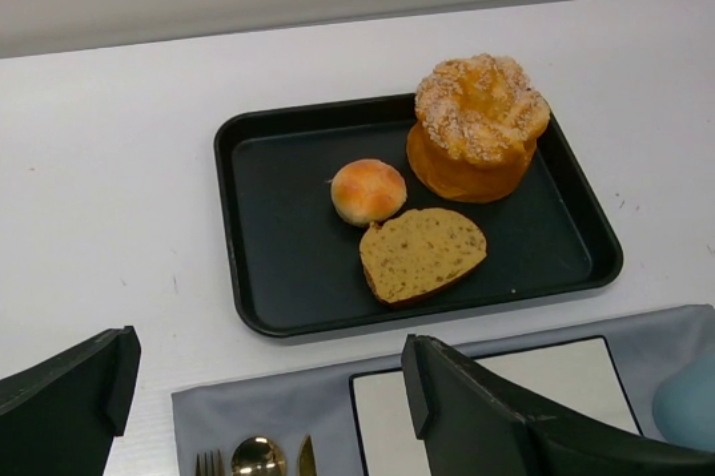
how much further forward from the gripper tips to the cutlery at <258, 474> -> Counting only the direction the gripper points, the cutlery at <258, 474> is ahead of the jaw tips by 5.3 cm.
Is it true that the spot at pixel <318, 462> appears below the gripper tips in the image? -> Yes.
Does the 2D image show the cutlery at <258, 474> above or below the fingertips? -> In the 2D image, the cutlery at <258, 474> is below the fingertips.
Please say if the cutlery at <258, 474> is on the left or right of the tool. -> To bring the tool in line with the cutlery at <258, 474>, nudge it left.
